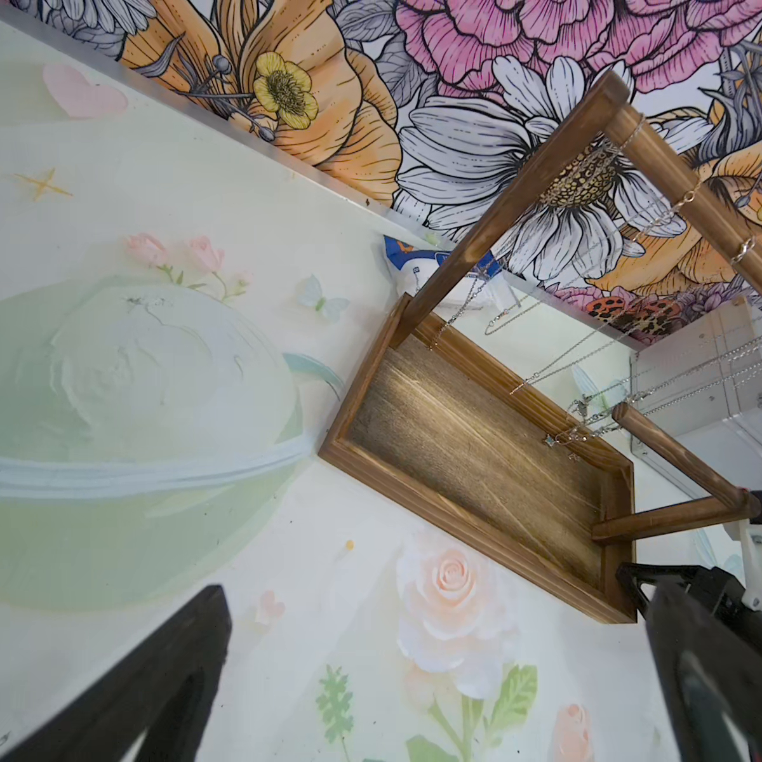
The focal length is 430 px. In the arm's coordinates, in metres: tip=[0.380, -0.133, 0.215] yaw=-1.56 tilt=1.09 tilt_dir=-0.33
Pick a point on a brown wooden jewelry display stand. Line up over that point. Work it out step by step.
Brown wooden jewelry display stand: at (438, 432)
Going straight down, the gripper lands at: (252, 623)
Error right in the picture ≈ 0.125 m
Error up in the picture ≈ 0.138 m
Picture right, in the arm's axes = (cos(yaw), sin(yaw)) = (cos(-1.56), sin(-1.56)) = (0.011, -1.000)
Picture up, in the arm's axes = (-sin(yaw), cos(yaw)) = (1.000, 0.011)
Move = error right * picture right + error up * picture up = 0.125 * (0.011, -1.000) + 0.138 * (1.000, 0.011) = (0.139, -0.123) m
New position = tip + move = (0.380, -0.133) + (0.139, -0.123) = (0.519, -0.256) m
Distance to move = sqrt(0.139^2 + (-0.123)^2) = 0.186 m
Lined up to begin with (within 0.02 m)? 0.186 >= 0.02, so no
